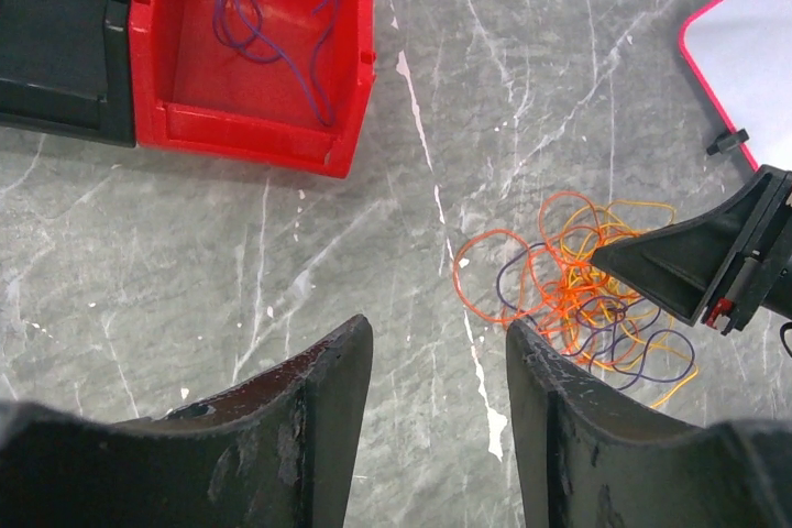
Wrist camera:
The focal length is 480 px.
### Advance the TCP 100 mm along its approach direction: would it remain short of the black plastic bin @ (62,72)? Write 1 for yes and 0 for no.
1

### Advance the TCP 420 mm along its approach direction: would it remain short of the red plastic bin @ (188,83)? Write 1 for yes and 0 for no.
0

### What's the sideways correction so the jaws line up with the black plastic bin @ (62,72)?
Left: 212 mm

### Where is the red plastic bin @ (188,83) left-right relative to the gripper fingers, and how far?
Left: 171 mm

